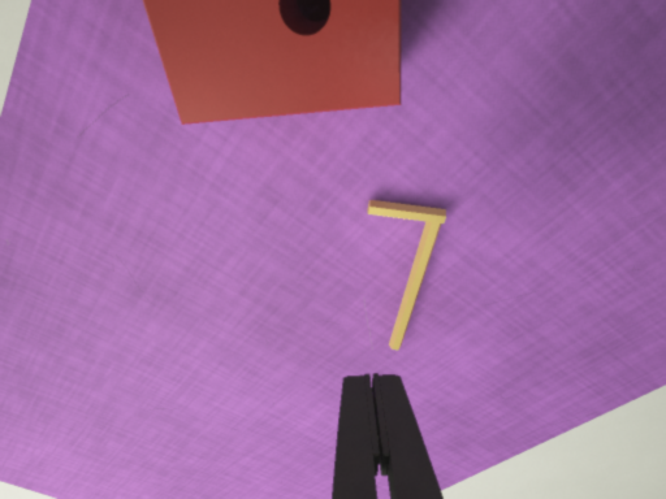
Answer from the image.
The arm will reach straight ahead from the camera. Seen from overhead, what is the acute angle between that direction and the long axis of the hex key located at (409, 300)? 4°
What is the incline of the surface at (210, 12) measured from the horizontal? 0°
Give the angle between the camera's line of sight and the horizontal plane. 55°
